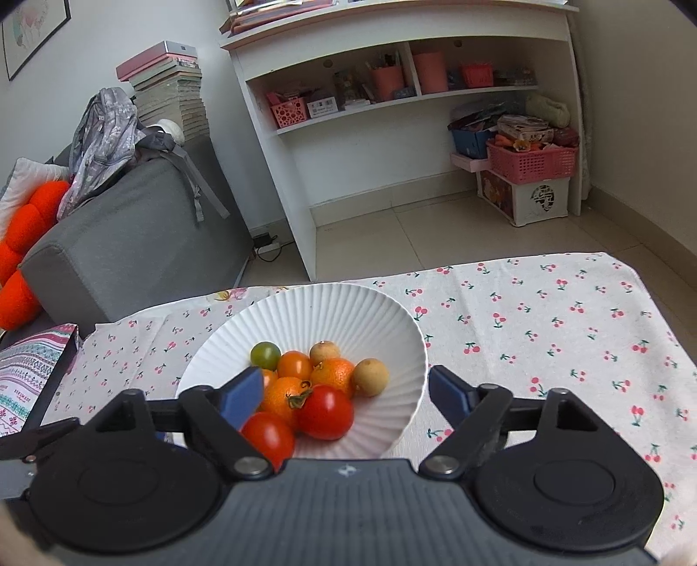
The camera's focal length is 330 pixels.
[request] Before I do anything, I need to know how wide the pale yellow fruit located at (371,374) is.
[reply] I'd say 2.4 cm.
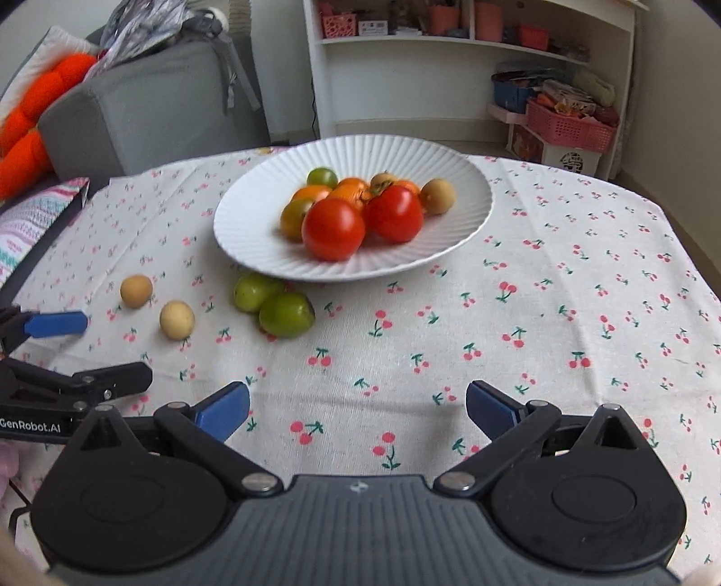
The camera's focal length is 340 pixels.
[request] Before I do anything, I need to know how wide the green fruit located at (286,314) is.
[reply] I'd say 3.4 cm.
